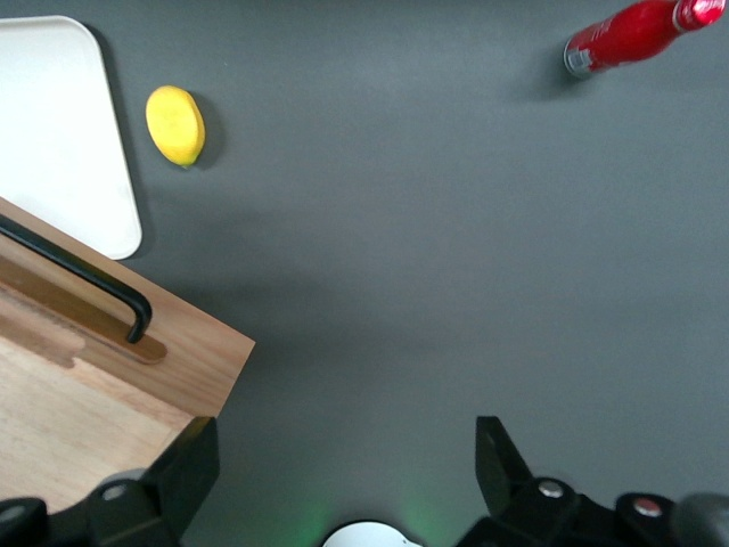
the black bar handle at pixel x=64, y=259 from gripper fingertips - 23 centimeters.
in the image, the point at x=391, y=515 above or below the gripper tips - Below.
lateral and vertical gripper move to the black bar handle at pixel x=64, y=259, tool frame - 18 centimeters left and 5 centimeters up.
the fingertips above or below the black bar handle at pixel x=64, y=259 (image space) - Below.
